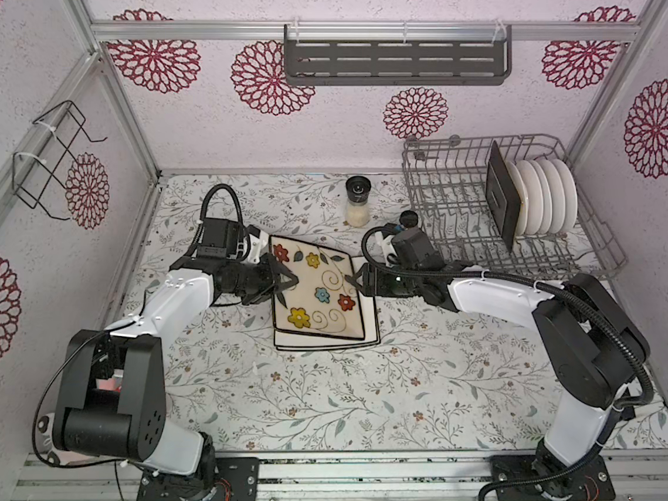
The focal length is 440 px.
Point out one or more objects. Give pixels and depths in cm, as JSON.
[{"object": "grey wire dish rack", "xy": [446, 174], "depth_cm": 123.4}, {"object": "salt grinder black lid", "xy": [359, 188], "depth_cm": 104.2}]
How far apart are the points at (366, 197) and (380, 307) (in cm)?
26.1
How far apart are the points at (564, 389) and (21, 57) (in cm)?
99.5
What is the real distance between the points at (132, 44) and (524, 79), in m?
0.924
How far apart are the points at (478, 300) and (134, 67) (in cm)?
91.7
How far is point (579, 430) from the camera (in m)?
0.582
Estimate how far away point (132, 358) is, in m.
0.449
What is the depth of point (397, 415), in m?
0.827
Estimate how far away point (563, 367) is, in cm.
51.2
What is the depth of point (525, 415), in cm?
82.7
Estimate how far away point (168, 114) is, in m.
1.121
